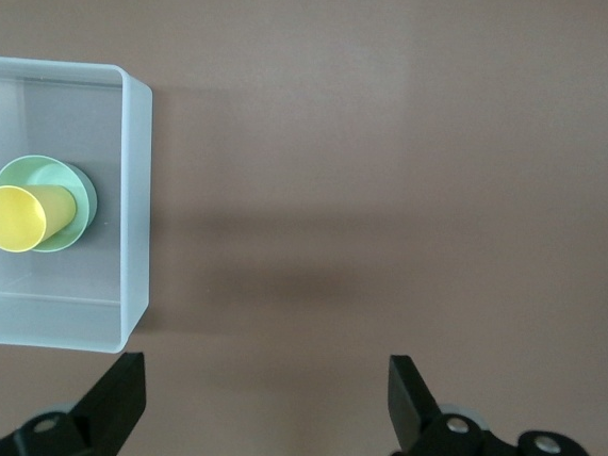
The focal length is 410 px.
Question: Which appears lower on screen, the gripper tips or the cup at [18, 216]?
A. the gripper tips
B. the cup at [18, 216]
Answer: A

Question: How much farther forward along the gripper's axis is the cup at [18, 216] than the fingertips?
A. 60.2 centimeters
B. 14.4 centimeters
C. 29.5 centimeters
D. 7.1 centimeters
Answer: C

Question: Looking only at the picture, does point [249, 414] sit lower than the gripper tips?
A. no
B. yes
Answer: B

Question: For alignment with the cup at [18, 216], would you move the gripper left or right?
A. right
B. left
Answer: B

